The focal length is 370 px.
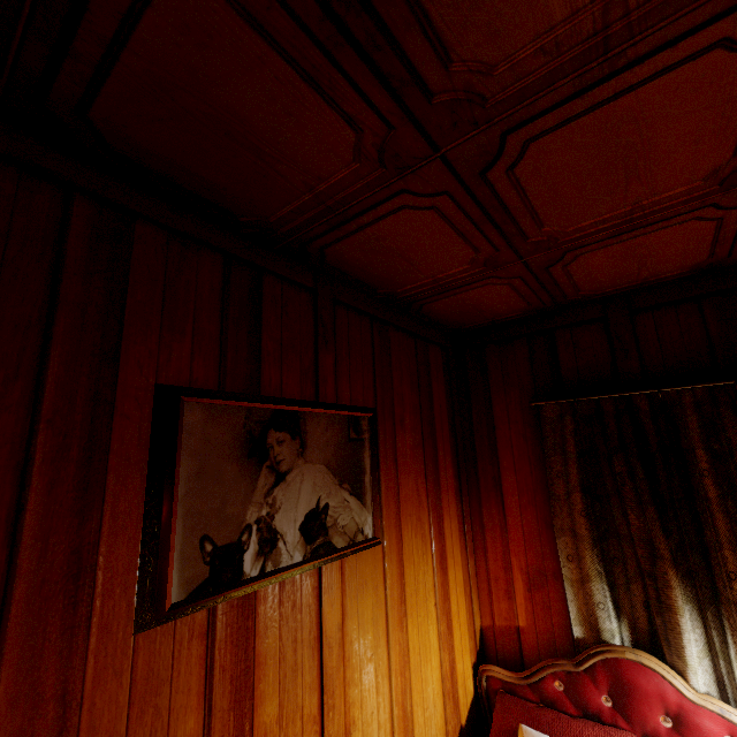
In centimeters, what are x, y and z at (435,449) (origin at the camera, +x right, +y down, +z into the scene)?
(43, 51, 233)

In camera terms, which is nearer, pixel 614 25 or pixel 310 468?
pixel 614 25

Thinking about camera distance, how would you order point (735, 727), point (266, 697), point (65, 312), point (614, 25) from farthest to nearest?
point (735, 727), point (266, 697), point (65, 312), point (614, 25)

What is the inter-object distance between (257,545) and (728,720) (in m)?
2.13

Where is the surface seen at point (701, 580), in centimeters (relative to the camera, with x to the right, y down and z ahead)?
(160, 102, 177)

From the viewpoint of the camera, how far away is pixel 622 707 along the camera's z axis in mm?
1783

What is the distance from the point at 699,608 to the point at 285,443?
208 cm

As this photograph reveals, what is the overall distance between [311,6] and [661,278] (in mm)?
2133

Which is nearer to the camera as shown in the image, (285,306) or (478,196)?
(478,196)

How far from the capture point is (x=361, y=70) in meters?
0.84

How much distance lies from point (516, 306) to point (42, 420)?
7.48 ft

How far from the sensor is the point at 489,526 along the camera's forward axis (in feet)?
8.06

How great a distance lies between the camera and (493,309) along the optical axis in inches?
91.6

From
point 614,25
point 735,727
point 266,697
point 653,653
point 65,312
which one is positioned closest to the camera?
point 614,25

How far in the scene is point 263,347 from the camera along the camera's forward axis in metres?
1.41

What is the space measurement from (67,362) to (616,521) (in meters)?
2.51

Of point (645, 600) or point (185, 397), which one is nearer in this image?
point (185, 397)

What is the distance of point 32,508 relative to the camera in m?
0.83

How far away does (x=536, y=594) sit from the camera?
223 cm

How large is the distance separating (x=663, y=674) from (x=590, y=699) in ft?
1.29

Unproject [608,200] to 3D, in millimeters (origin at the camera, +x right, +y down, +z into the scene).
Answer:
(871, -608, 1337)

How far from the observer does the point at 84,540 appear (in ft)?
2.92

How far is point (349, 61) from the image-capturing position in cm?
82
